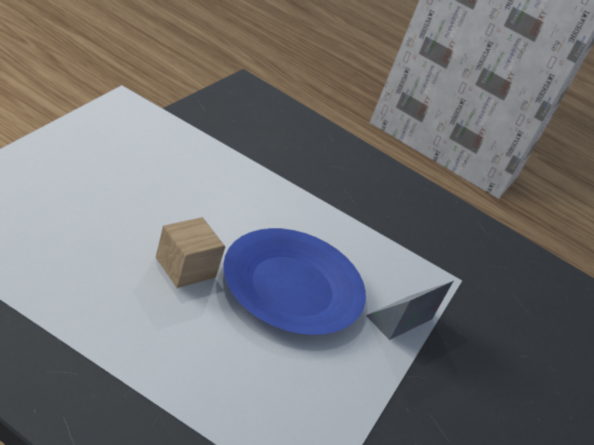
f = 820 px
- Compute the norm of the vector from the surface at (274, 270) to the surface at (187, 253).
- 12 cm
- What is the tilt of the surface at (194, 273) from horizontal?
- 90 degrees
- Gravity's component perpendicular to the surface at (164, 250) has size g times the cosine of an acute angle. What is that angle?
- 90 degrees
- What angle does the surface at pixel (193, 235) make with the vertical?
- 90 degrees
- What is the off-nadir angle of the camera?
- 52 degrees
